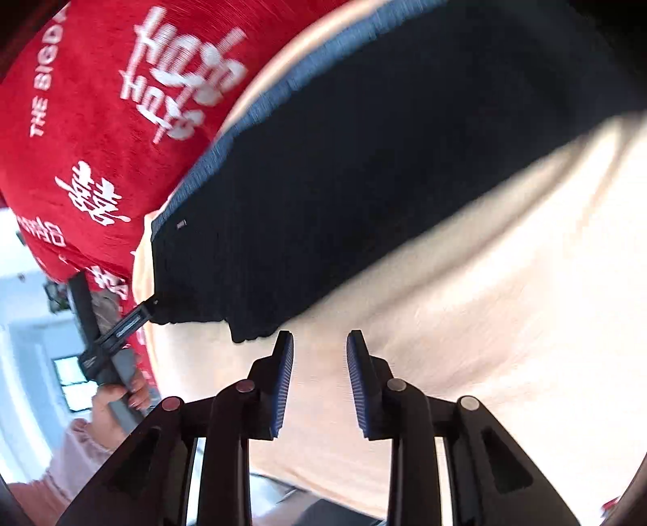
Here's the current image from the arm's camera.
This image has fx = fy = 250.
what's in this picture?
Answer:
A wrist or hand-held gripper view of a black cloth item with a blue edge lying on a cream fabric surface, with red fabric bearing white lettering beside it and a hand holding another black gripper.
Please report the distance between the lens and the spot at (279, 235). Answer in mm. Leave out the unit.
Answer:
182
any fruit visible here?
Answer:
No, none visible.
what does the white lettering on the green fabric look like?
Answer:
The fabric is red, not green; its white lettering mixes Chinese-style characters and English.
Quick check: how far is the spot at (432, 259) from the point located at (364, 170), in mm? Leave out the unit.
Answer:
63
